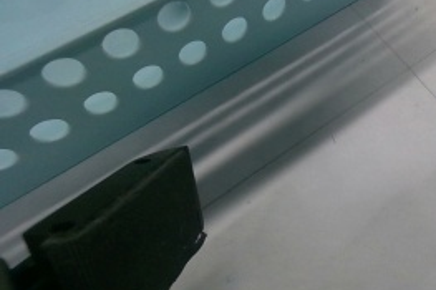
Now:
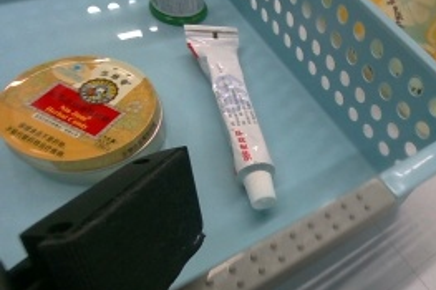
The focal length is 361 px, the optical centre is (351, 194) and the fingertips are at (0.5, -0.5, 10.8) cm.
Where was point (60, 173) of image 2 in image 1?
out of view
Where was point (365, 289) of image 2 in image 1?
[337, 92]
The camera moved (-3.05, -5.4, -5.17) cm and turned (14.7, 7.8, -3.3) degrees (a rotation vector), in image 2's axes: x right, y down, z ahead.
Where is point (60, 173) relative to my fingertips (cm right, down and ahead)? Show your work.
In image 1: out of view, so can't triangulate
Estimated depth ≈ 17.1 cm
Right of the camera ≈ -14.0 cm
Down from the camera ≈ -1.0 cm
Offset = (right, down, depth) − fingertips = (-14.0, -1.0, 17.1) − (0.5, -0.5, 10.8) = (-14.5, -0.5, 6.3) cm
If I closed now, would that point be between the fingertips? no
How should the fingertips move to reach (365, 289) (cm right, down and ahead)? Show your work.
In image 1: (337, 92)
Lens distortion: small
Corrected for the turn = (337, 92) rotated by (-14.7, -7.8, 3.3) degrees = (292, 185)
Parallax in y = 185 − 289 = -104 px
Pixels from centre = 185 − 194 = -9 px
Depth = (focal length × move down − pixels from centre × move ahead) / parallax = (361 × (-5.4) − (-9) × (-5.17)) / (-104) = (-1949.4 − 46.53) / (-104) = -1995.93 / (-104) = 19.2 cm
Right of the camera = (x − centre x) × depth / focal length = (365 − 351) × 19.2 / 361 = 0.7 cm
Down from the camera = (y − centre y) × depth / focal length = (289 − 194) × 19.2 / 361 = 5.1 cm
Offset = (right, down, depth) − fingertips = (0.7, 5.1, 19.2) − (0.5, -0.5, 10.8) = (0.2, 5.6, 8.4) cm
If I closed now, would that point be between the fingertips? no
